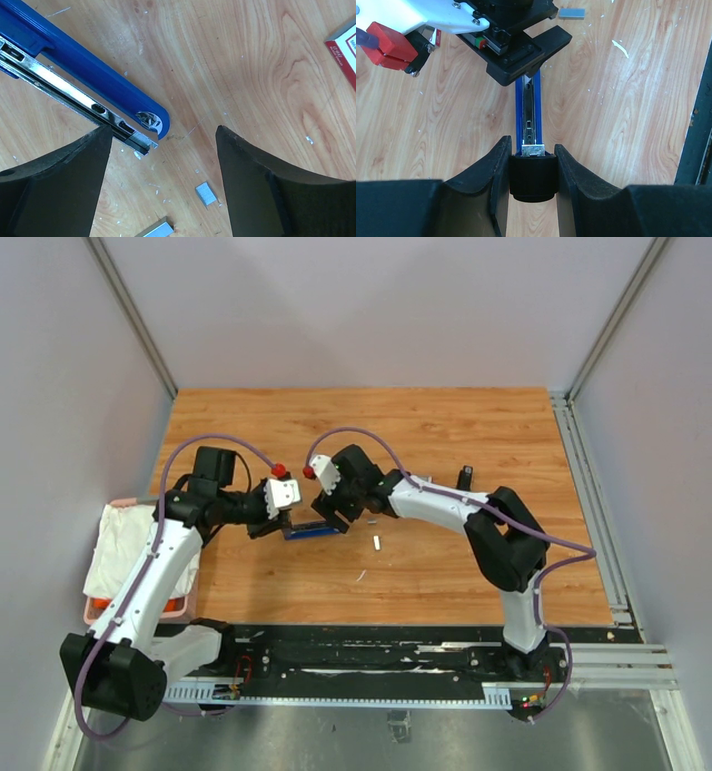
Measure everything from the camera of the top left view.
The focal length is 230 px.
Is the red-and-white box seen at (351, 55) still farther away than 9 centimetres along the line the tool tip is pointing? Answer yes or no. No.
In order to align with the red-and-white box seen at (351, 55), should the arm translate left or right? Right.
